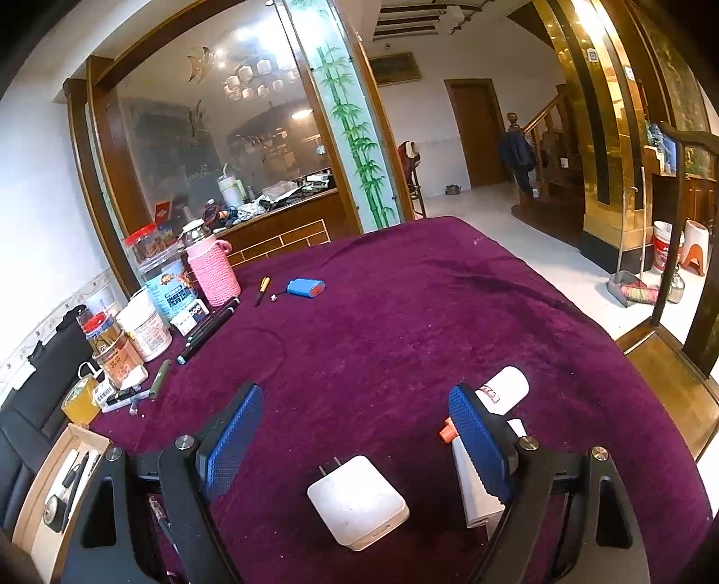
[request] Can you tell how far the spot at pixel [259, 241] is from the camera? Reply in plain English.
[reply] The spot at pixel [259, 241] is at a depth of 118.5 centimetres.
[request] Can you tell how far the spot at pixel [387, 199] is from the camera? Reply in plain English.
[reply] The spot at pixel [387, 199] is at a depth of 129.3 centimetres.
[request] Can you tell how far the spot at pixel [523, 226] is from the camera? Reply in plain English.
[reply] The spot at pixel [523, 226] is at a depth of 237.8 centimetres.
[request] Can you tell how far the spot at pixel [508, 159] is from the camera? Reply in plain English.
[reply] The spot at pixel [508, 159] is at a depth of 229.5 centimetres.
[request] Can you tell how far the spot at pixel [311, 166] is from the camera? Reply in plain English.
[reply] The spot at pixel [311, 166] is at a depth of 118.4 centimetres.
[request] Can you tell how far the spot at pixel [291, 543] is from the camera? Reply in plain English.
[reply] The spot at pixel [291, 543] is at a depth of 13.0 centimetres.
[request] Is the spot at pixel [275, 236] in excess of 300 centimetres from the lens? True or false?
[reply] False
